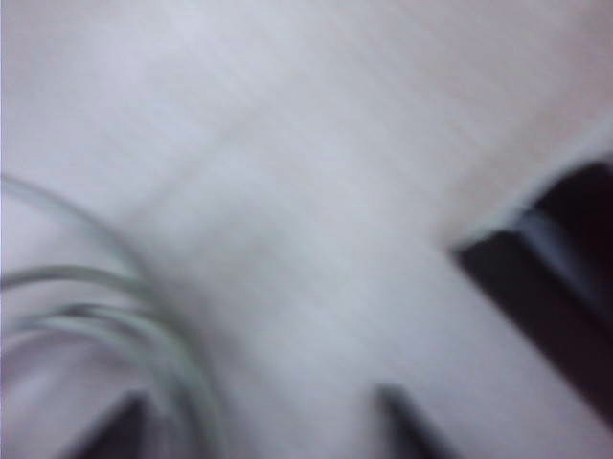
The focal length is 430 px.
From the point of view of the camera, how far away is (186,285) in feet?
0.346

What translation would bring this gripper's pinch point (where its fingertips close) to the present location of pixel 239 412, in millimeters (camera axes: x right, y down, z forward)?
(-8, 6, 5)

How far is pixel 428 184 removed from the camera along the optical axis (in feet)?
0.344

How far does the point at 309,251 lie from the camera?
0.344ft

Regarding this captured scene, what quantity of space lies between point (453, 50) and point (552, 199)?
0.052 m

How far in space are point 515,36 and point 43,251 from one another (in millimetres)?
128

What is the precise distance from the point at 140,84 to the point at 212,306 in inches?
2.36

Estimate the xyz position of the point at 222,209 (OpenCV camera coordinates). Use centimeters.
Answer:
(-2.2, -0.4, 10.7)

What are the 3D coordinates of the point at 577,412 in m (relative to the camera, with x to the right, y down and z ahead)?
(0.059, 0.041, 0.097)

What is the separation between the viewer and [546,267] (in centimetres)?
8.1

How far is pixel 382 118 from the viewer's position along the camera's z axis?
0.353 feet

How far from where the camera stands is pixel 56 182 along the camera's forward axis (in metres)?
0.111

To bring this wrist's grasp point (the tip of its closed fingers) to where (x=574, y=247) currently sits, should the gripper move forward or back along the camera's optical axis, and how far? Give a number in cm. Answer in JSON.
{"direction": "back", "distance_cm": 2.1}

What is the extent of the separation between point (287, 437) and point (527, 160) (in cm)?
8.6

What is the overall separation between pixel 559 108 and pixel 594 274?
0.048 m

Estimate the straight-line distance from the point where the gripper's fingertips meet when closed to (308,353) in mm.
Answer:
13

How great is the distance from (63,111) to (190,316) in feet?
0.205

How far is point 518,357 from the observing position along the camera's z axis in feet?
0.325

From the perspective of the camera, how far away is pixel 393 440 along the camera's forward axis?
84 millimetres

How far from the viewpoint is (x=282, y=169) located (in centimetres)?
10.8

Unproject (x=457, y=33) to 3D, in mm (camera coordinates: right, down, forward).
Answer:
(36, -48, 109)

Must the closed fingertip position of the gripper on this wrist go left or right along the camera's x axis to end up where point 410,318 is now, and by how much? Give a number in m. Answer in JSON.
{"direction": "right", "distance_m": 0.032}
